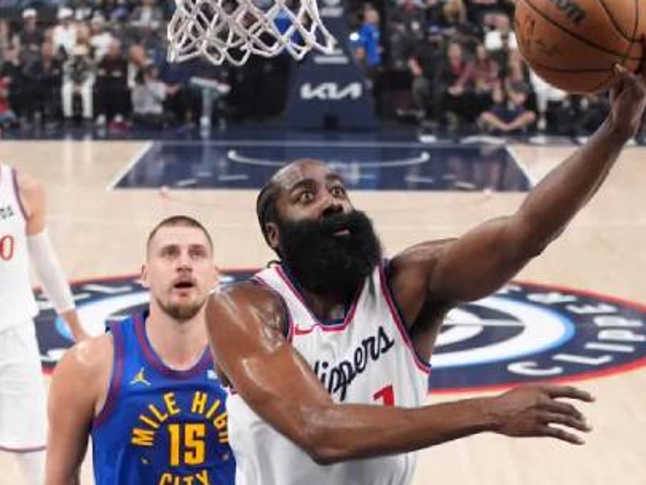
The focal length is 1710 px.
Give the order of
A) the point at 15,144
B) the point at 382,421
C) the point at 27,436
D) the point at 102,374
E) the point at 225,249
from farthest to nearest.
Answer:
the point at 15,144 → the point at 225,249 → the point at 27,436 → the point at 102,374 → the point at 382,421

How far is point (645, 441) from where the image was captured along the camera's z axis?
869 centimetres

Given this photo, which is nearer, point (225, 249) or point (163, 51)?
point (225, 249)

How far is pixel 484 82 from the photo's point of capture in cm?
2255

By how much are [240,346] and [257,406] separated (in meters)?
0.16

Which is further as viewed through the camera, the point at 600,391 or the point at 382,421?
the point at 600,391

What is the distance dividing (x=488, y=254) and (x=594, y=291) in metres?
8.80

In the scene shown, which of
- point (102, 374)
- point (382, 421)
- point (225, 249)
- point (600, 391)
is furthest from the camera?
point (225, 249)

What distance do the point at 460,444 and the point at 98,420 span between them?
4.28 m

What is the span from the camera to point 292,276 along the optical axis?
3934 millimetres

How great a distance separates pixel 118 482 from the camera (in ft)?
15.1

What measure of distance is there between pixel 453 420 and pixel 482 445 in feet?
17.5

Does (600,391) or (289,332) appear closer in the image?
(289,332)

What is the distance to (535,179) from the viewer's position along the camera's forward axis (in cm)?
1801

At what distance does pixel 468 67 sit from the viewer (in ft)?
74.3

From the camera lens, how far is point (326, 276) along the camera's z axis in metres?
3.83

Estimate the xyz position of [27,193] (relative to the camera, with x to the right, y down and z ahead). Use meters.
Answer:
(-1.18, -0.19, 6.83)

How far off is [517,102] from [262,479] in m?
18.8

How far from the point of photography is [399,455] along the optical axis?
3.81m

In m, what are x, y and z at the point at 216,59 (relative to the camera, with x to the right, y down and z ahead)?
(-0.38, -0.65, 6.10)

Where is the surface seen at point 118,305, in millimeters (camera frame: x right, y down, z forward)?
(-1386, 428, 11599)

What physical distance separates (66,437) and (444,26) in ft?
65.2

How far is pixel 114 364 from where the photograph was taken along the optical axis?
4657 mm
